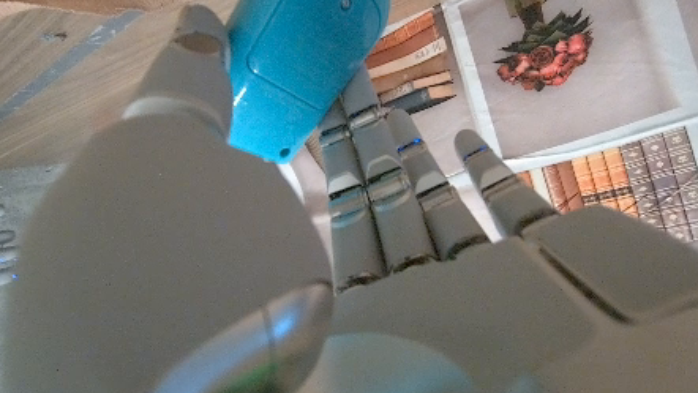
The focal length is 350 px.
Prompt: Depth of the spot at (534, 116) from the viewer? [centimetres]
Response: 39.1 centimetres

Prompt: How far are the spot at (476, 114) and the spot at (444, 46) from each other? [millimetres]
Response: 88 millimetres

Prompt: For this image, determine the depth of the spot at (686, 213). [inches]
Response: 13.4 inches

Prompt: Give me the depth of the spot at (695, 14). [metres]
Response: 0.311 metres

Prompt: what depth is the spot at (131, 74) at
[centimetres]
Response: 41.5 centimetres

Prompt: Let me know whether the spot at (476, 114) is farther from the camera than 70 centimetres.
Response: no

